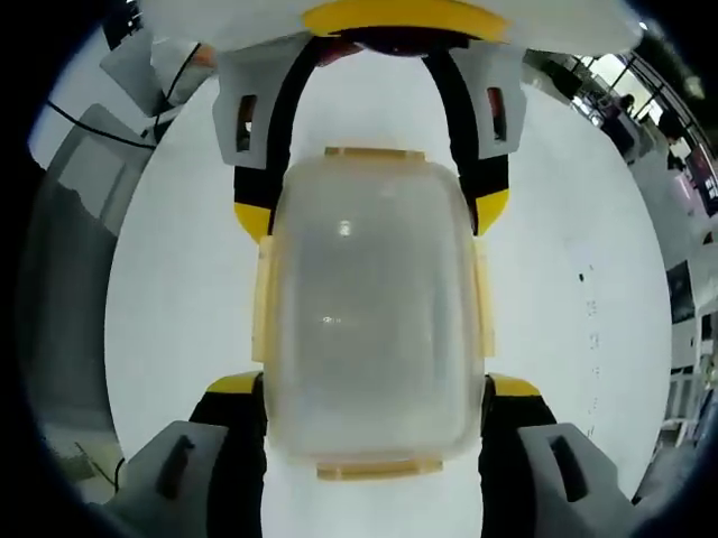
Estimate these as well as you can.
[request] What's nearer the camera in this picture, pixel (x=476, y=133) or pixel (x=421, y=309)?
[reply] Measured from the camera, the closer of pixel (x=476, y=133) and pixel (x=421, y=309) is pixel (x=476, y=133).
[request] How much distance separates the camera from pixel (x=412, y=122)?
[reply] The depth of pixel (x=412, y=122) is 23.9 centimetres.
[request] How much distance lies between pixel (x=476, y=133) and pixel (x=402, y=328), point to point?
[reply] The distance separating pixel (x=476, y=133) and pixel (x=402, y=328) is roughly 10.1 centimetres.
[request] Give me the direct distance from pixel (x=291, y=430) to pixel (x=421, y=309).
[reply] Measured in 3D, the distance from pixel (x=291, y=430) to pixel (x=421, y=309) is 9.9 centimetres.
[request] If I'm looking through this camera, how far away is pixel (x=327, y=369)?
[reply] The distance between the lens and pixel (x=327, y=369) is 11.4 centimetres.
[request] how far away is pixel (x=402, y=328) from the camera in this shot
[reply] Pixel (x=402, y=328) lies at roughly 12.3 centimetres from the camera.
